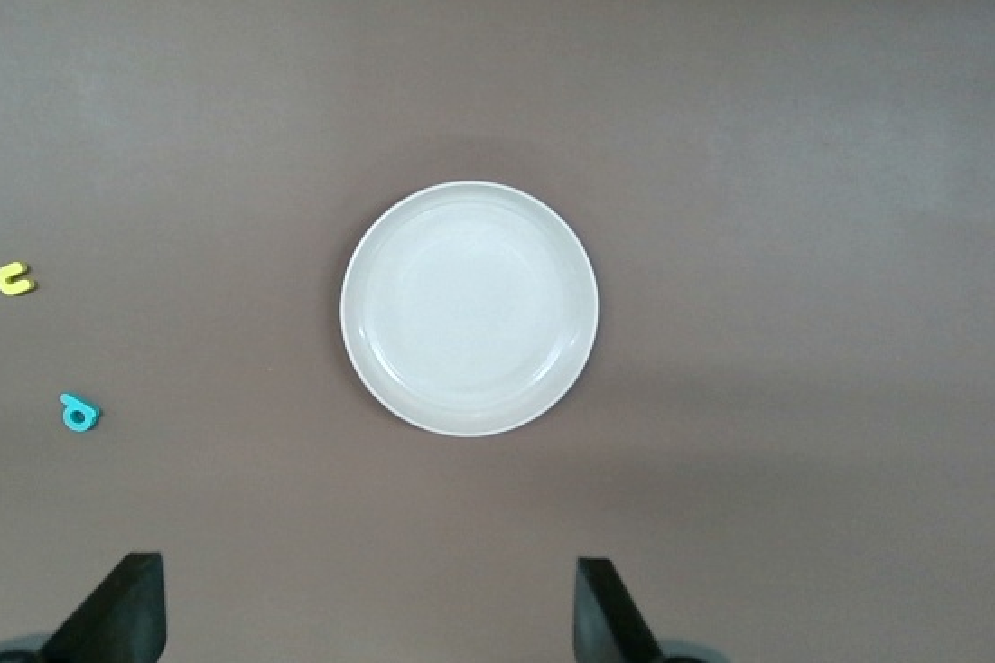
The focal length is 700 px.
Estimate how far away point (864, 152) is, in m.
0.544
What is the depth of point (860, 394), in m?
0.574
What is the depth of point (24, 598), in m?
0.601
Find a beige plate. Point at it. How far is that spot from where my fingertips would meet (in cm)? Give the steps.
Where the fingertips would meet: at (375, 573), depth: about 16.4 cm
Beige plate: at (470, 308), depth: about 55.6 cm
Ahead = object depth - fingertip depth = 55.6 - 16.4 = 39.2 cm
Right of the fingertips: about 4.9 cm
Down from the fingertips: about -6.8 cm
Total distance = sqrt(ahead^2 + right^2 + down^2) = sqrt(39.2^2 + 4.9^2 + (-6.8)^2) = 40.1 cm
